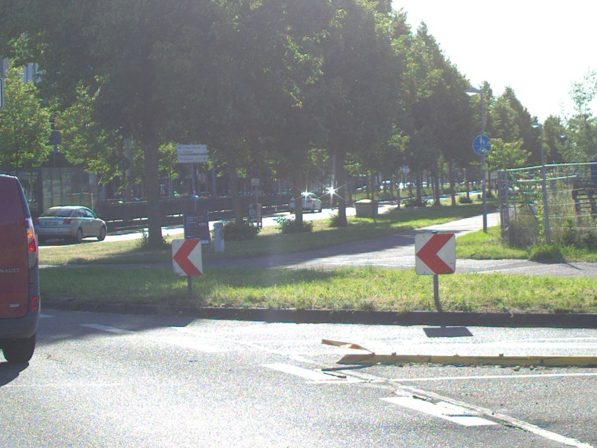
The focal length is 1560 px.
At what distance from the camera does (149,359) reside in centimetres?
1503

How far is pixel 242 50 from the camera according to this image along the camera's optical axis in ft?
136

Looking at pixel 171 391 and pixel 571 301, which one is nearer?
pixel 171 391

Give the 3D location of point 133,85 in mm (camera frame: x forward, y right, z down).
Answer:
(42072, -4450, -3703)

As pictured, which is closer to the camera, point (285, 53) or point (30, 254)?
point (30, 254)

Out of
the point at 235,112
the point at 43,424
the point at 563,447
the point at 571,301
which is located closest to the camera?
the point at 563,447

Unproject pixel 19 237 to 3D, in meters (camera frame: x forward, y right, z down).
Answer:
(13.50, -2.41, 0.12)

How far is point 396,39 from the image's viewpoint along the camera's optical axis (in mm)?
63170

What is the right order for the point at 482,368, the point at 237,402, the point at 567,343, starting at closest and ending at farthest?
the point at 237,402, the point at 482,368, the point at 567,343

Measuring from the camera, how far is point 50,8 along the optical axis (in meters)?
40.6

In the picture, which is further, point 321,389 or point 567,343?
point 567,343

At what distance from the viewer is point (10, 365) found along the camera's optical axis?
47.9 ft

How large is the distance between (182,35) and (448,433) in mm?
32259

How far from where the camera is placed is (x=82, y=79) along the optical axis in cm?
4208

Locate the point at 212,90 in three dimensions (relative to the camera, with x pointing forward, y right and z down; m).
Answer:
(41.67, -2.29, -3.54)

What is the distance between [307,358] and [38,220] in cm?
305

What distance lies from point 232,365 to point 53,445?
4894 mm

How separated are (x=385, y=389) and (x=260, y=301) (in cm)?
816

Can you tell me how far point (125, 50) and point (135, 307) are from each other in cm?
1999

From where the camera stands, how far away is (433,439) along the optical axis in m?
9.77

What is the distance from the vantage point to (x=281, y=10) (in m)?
41.8

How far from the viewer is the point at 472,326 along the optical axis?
18.2m

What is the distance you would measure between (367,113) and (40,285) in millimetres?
50315
